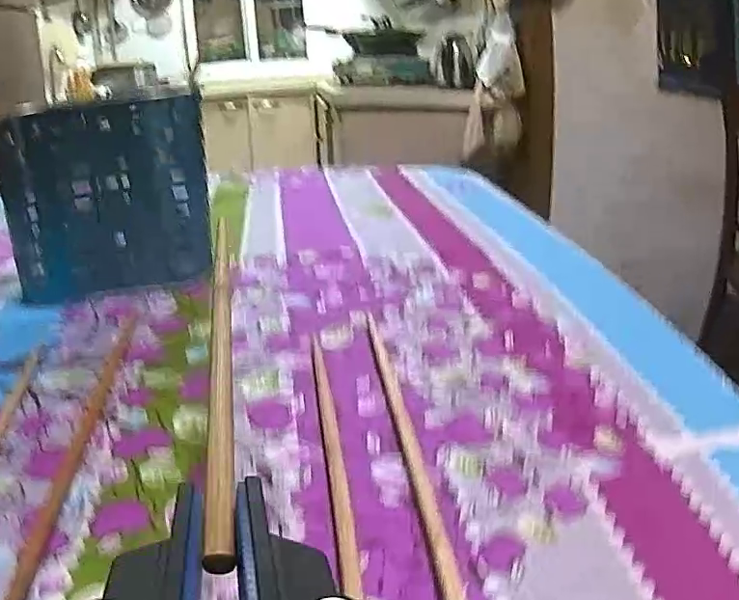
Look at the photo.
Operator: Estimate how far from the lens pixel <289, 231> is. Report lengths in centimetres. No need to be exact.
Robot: It's 53 centimetres away.
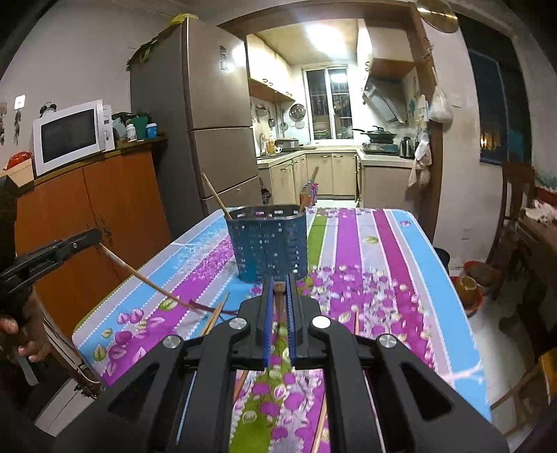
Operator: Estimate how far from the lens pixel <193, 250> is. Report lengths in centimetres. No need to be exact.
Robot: It's 59 centimetres away.
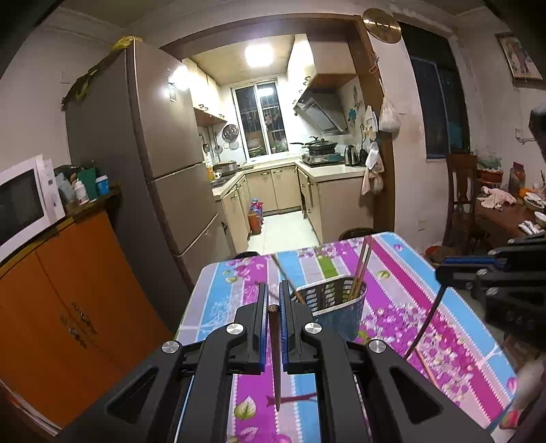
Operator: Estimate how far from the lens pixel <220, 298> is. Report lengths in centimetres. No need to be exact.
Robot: It's 61 centimetres away.
